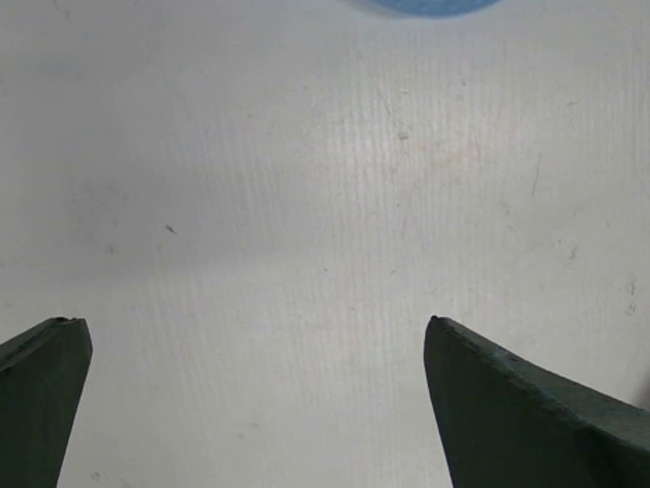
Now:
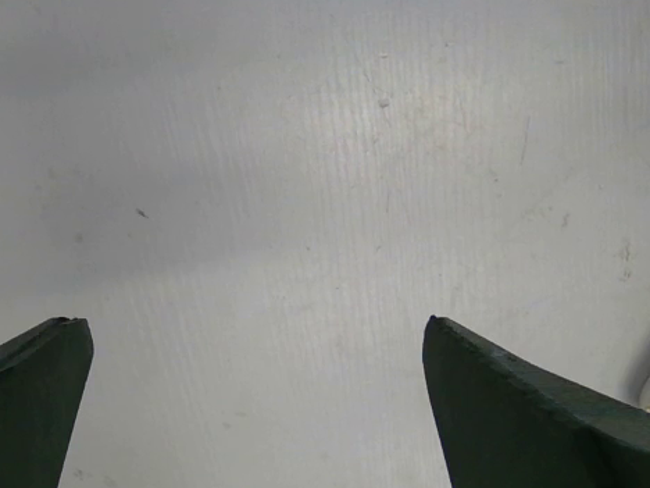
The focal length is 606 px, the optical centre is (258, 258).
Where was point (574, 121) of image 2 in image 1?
[584, 160]
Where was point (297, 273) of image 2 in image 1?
[315, 292]
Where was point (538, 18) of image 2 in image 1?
[552, 62]
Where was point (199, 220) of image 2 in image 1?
[224, 238]
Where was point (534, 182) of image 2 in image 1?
[543, 216]
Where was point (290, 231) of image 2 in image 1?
[310, 252]
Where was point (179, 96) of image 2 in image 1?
[212, 121]
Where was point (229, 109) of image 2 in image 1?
[258, 135]
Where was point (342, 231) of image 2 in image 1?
[359, 254]
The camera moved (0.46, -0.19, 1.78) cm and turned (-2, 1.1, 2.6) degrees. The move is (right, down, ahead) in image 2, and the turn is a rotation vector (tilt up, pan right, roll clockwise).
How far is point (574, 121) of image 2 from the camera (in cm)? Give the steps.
In image 1: (584, 160)
Lens distortion: small
Without the rotation = (584, 160) rotated by (2, -1.1, -2.6) degrees = (566, 125)
Shift in x = 566 − 574 = -8 px, too small to triangulate
Depth by eye ≈ 31.1 cm
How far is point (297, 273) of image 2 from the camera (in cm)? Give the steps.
In image 1: (315, 292)
Lens distortion: small
Without the rotation = (315, 292) rotated by (2, -1.1, -2.6) degrees = (304, 268)
Shift in x = 304 − 297 = 7 px, too small to triangulate
Depth by eye ≈ 32.9 cm
